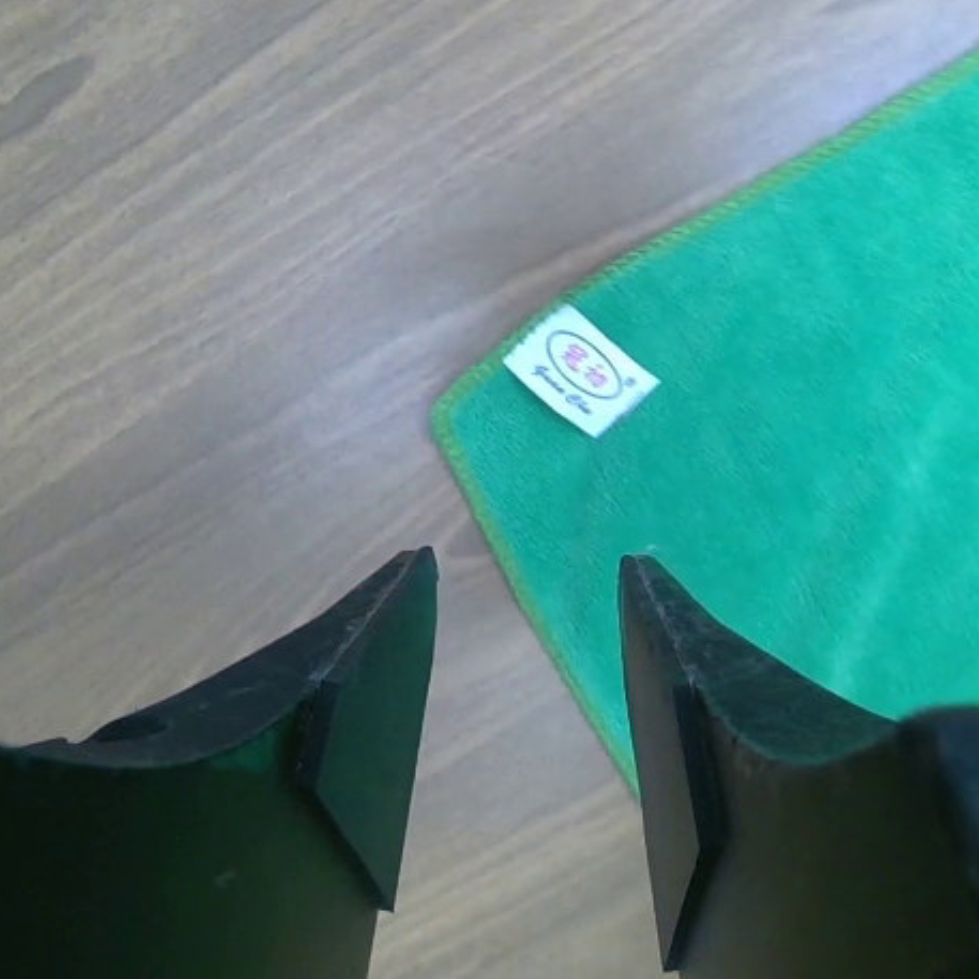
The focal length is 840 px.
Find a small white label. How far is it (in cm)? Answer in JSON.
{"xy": [568, 363], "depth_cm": 23.4}
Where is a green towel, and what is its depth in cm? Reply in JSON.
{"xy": [930, 453], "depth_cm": 24.5}
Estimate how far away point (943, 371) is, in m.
0.241
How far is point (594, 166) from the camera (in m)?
0.230
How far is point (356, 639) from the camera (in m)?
0.101
